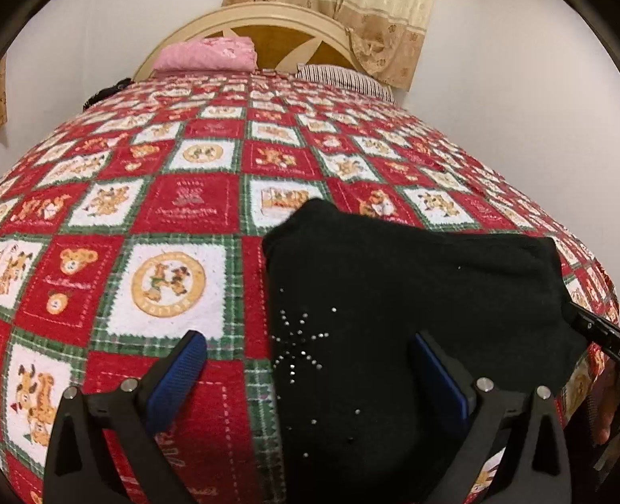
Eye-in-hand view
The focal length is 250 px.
### The spot at (218, 77) nearer to the lens than the spot at (247, 443)?
No.

### Looking at this photo, what's the depth of the spot at (289, 363)? (Unit: meters)
Approx. 0.096 m.

### Camera distance of the spot at (144, 87)? (Unit: meters)
Approx. 0.675 m.

### Depth reading at the spot at (381, 401)? (Unit: meters)
Approx. 0.086 m.

### For this image, determine the depth of the spot at (332, 403). (Unit: meters)
Approx. 0.085 m.

### Is the gap between the camera and the spot at (215, 130) smaller than 0.7 m?
Yes.

### How far would I have to move to get from the spot at (289, 363) to the spot at (218, 77) in a straight line? (Unit: meters)
Approx. 1.191 m.

